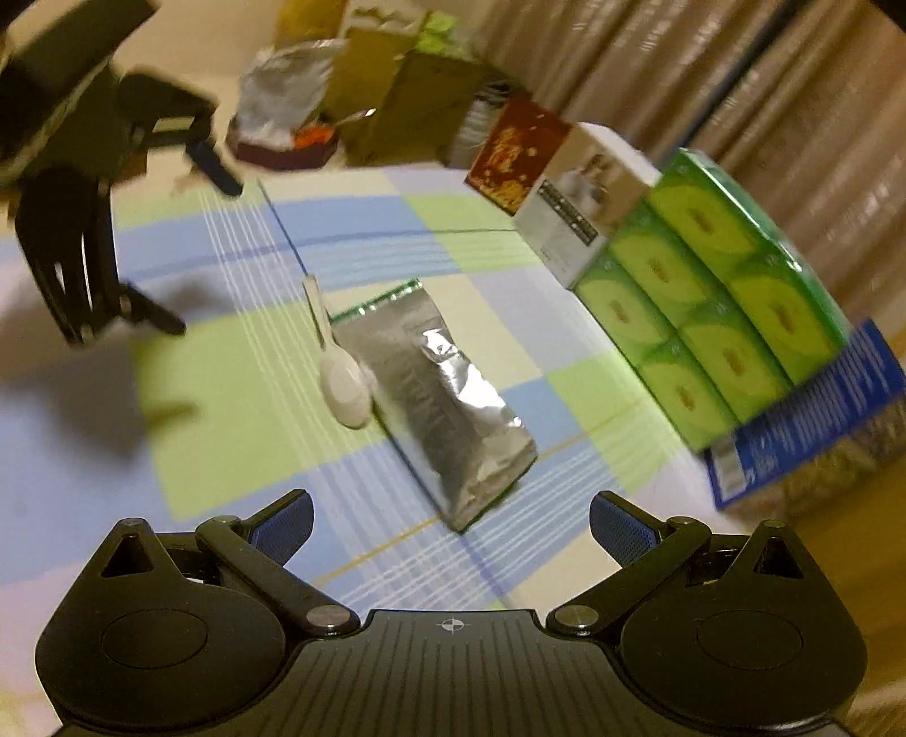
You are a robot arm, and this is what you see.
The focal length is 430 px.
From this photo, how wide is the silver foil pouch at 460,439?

7.8 cm

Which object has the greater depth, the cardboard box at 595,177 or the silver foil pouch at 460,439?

the cardboard box

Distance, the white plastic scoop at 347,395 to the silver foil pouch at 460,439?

8.6 cm

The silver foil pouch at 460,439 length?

18.0 cm

